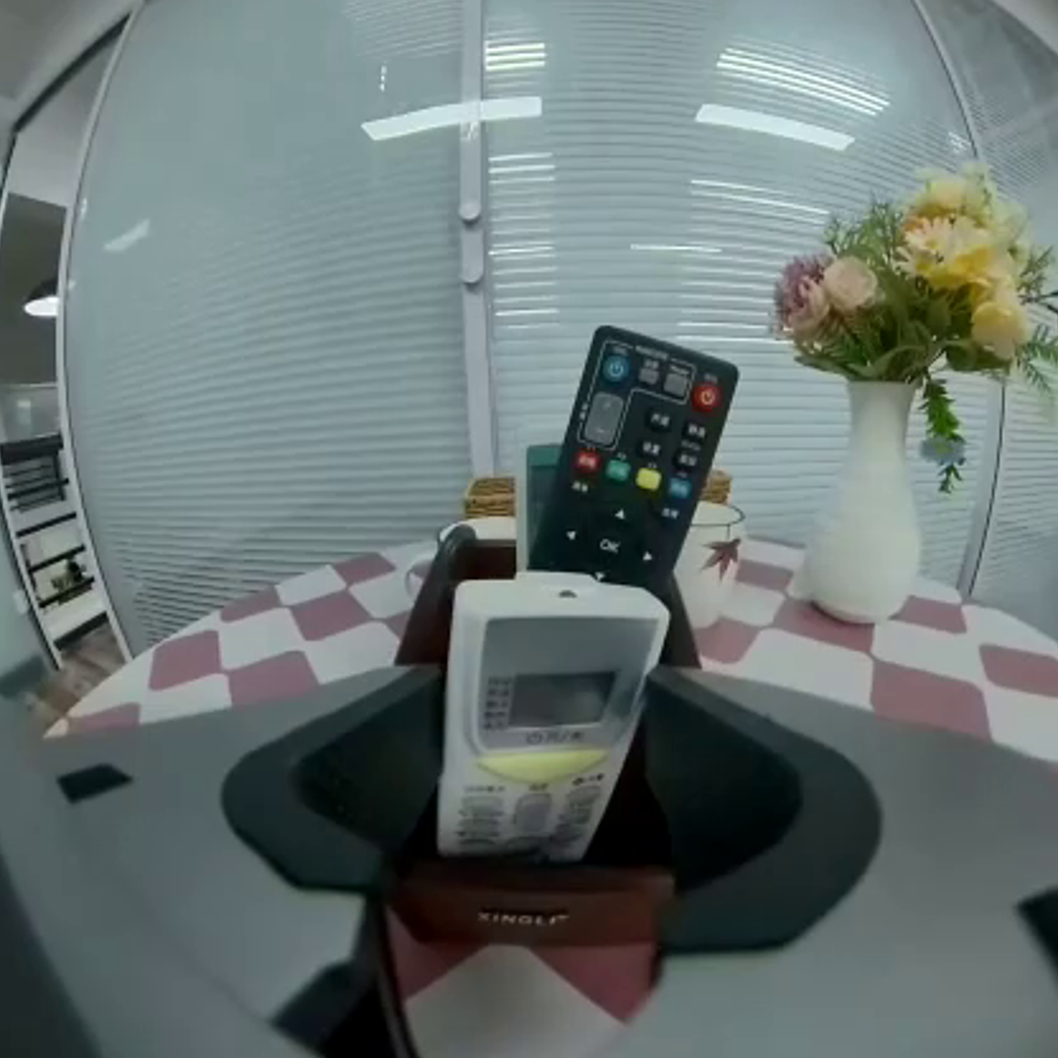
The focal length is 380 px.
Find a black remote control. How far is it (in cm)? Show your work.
Pixel: (649, 405)
Opposite edges: (563, 444), (702, 486)
Size in the image = sqrt((702 - 563)^2 + (486 - 444)^2) = 145 px
Actual size: about 4.7 cm
Distance = focal length * actual size / size in the image = 380 * 4.7 / 145 = 12.3 cm
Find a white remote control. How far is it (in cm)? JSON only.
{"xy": [555, 657], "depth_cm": 8.3}
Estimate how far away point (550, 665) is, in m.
0.083
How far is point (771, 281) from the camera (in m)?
0.492
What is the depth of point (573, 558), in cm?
12.7
